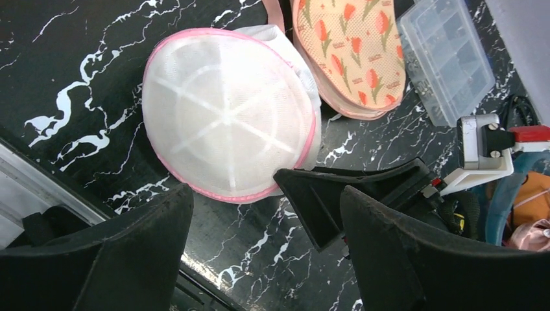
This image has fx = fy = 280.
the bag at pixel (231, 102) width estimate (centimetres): 16.3
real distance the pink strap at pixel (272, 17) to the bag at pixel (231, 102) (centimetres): 17.4
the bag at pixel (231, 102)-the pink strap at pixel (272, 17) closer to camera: bag
